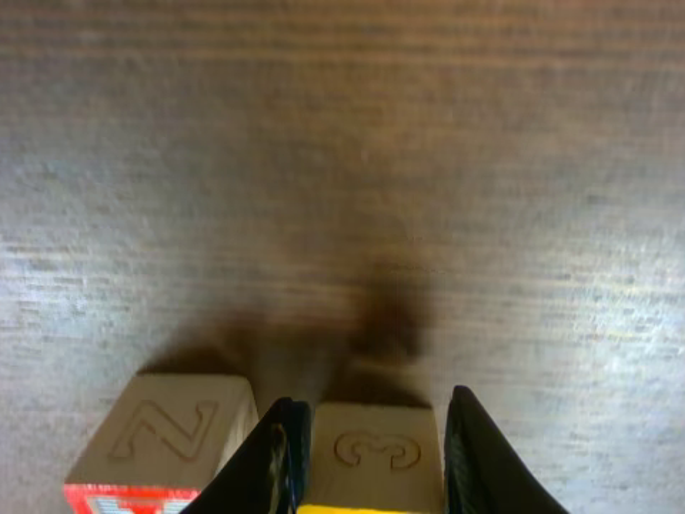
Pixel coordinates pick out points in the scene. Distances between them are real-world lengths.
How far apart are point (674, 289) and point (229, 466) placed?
9.0cm

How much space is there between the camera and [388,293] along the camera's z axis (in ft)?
0.323

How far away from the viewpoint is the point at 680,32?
0.069m

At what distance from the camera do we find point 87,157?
90mm

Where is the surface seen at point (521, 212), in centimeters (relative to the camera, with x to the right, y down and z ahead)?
(3.4, -0.9, 8.6)

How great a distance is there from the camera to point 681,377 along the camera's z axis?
0.102 metres

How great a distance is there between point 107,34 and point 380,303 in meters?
0.070

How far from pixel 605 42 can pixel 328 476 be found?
0.091 m

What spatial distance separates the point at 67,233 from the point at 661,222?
119 millimetres

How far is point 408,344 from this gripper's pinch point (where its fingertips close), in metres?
0.021

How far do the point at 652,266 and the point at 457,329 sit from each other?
0.041 meters

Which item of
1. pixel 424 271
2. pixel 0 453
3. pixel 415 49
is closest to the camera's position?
pixel 415 49

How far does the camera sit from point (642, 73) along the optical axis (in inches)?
2.84

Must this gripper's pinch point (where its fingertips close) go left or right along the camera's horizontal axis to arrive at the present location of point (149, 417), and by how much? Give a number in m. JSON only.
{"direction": "left", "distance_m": 0.046}

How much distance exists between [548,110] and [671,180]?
1.06 inches

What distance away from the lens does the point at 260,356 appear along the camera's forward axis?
0.111 m

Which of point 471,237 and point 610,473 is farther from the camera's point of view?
point 610,473

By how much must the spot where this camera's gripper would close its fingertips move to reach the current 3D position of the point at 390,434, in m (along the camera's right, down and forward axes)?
(0.007, 0.005, 0.006)

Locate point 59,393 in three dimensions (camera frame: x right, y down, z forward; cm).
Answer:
(-7.5, 3.6, 12.5)

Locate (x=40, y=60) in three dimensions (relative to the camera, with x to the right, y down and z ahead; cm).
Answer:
(-5.2, -3.4, 8.2)

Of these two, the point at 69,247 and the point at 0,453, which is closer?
the point at 69,247

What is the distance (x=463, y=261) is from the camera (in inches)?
3.66

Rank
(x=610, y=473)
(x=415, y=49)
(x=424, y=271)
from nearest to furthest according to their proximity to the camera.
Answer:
(x=415, y=49) < (x=424, y=271) < (x=610, y=473)

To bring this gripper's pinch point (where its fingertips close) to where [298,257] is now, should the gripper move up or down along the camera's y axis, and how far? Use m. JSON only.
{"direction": "up", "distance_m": 0.034}

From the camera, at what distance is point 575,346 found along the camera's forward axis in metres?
0.100

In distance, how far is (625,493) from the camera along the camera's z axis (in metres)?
0.124
